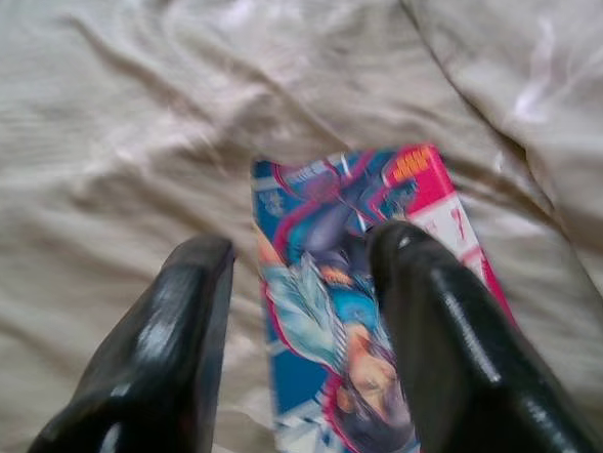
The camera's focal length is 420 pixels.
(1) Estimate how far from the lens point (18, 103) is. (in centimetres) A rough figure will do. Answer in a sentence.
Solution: The z-distance from the camera to point (18, 103) is 41 cm.
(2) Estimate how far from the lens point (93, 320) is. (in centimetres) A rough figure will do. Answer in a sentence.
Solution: The z-distance from the camera to point (93, 320) is 27 cm.
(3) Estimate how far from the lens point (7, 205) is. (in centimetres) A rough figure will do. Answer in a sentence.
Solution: The z-distance from the camera to point (7, 205) is 33 cm.
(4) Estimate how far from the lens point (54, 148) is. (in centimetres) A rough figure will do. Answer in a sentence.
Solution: The z-distance from the camera to point (54, 148) is 36 cm.
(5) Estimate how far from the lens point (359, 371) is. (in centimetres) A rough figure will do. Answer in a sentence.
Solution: The z-distance from the camera to point (359, 371) is 23 cm.
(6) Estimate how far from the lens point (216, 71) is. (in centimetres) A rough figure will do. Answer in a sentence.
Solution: The z-distance from the camera to point (216, 71) is 39 cm.
